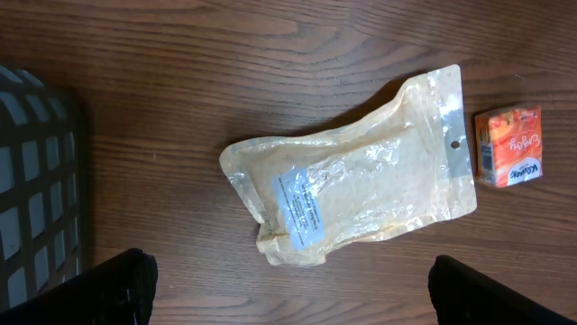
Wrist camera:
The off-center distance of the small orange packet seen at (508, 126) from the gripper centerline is 21.1 cm right.
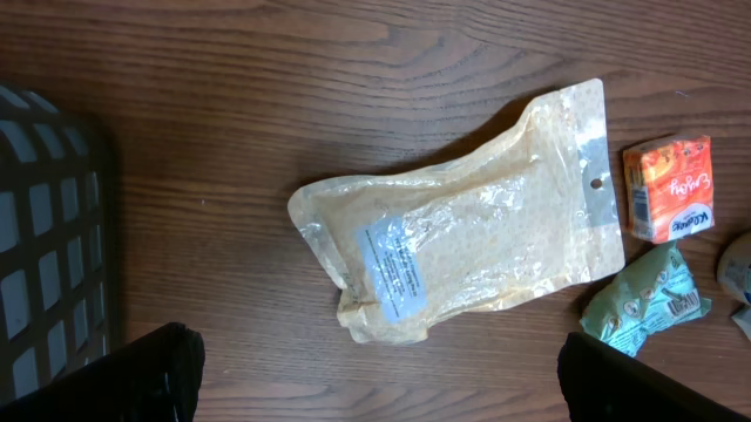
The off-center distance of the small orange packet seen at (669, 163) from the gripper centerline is 21.5 cm right.
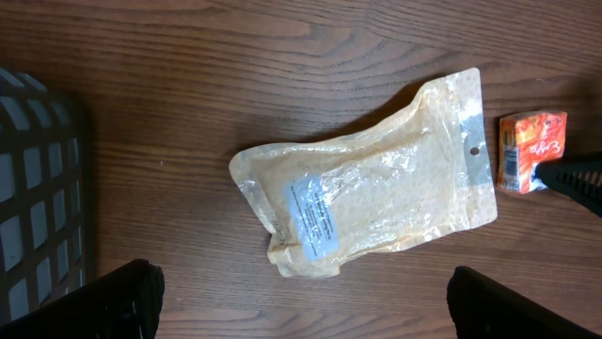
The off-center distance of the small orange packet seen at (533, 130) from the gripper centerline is 21.6 cm right.
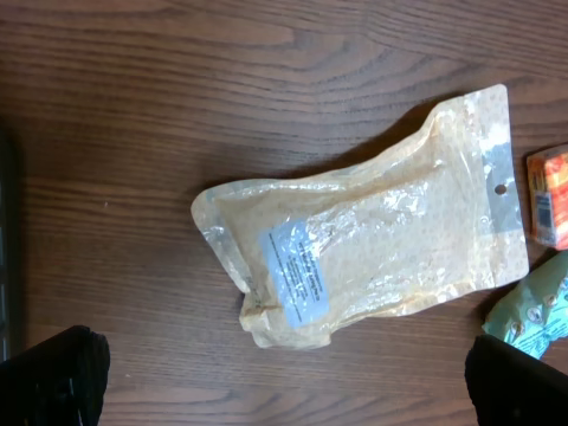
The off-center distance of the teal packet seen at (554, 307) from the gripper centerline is 21.3 cm right.
